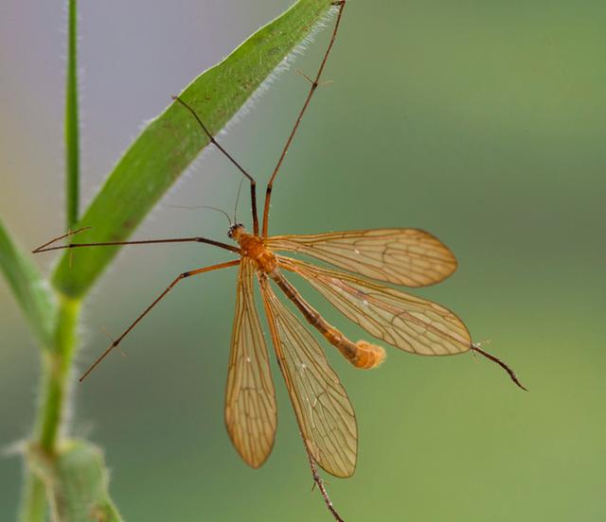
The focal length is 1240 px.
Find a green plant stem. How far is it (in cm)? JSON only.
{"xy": [52, 405], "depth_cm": 12.0}
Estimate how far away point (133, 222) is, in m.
0.12
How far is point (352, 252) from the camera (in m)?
0.14
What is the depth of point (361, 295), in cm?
14.1
